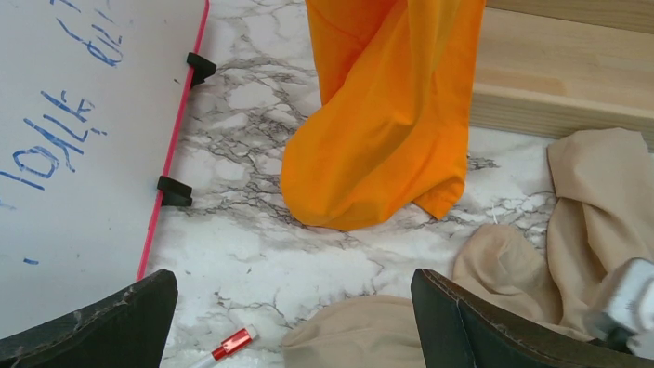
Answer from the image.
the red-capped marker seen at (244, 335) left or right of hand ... left
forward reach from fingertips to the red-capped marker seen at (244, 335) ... 6.8 cm
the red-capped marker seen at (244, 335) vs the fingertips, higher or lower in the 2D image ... lower
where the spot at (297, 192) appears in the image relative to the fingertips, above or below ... above
